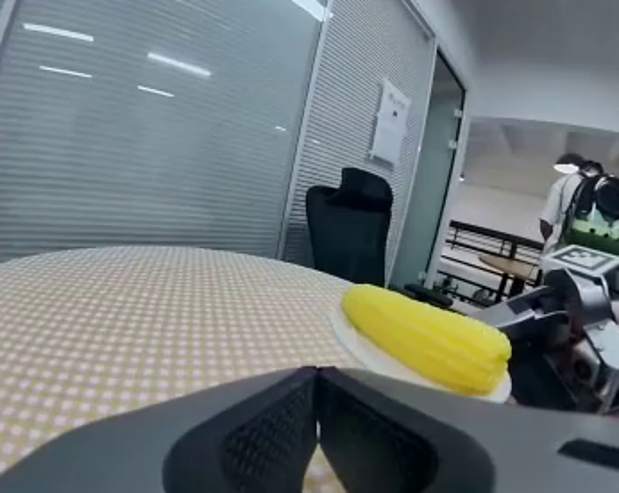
Tell me the distance from the viewpoint to the corn at [424, 333]. In metres, please. 0.17 meters
Depth to the surface at [204, 115], please. In metres, please. 0.81 meters
Determine the distance from the surface at [516, 218] to the corn at [424, 333]. In metres, please. 3.91 meters
Is the surface at [473, 111] less than 1 meter away from where the picture was taken? Answer yes or no. no
Quick one: the surface at [437, 245] nearer the lens than the surface at [516, 218]? Answer yes or no. yes
How far away does the surface at [319, 66] sit from the point where this was shot (metres)? 1.05 meters
Can you estimate how far the surface at [473, 111] is from the surface at [437, 245] (metres)? 1.44 meters
